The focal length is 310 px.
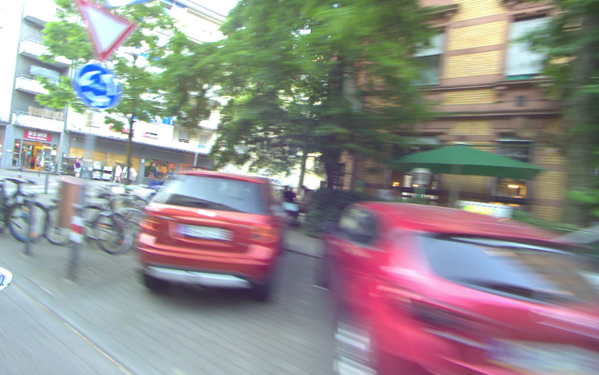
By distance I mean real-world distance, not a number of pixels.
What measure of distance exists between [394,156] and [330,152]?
1.92 meters

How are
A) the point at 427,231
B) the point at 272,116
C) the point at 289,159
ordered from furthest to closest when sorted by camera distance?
1. the point at 289,159
2. the point at 272,116
3. the point at 427,231

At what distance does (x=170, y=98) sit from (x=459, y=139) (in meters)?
9.17

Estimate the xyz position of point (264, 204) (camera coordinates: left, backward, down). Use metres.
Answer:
(0.45, -3.79, 0.10)

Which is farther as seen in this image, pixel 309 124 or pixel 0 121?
pixel 0 121

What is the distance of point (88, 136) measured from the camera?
2513 cm

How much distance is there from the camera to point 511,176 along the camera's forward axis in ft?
30.9

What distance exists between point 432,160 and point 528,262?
657cm

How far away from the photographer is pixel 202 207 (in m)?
3.55

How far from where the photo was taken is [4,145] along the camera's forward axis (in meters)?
24.4

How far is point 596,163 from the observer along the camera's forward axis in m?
6.63

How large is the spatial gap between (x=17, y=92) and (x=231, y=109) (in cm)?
2873

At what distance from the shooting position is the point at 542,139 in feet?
22.3

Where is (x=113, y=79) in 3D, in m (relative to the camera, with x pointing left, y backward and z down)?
(2.70, -4.44, -1.61)

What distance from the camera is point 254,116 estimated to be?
626 cm

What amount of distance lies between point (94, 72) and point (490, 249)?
501 centimetres

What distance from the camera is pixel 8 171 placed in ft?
78.4

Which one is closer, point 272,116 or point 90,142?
point 272,116

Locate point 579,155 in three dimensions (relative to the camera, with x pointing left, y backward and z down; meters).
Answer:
(-5.97, -6.59, -0.82)

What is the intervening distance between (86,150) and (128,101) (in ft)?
74.1

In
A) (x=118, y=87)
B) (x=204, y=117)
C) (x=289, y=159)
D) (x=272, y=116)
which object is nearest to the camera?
(x=118, y=87)

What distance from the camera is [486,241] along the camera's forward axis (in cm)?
201

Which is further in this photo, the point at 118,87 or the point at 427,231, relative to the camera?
the point at 118,87
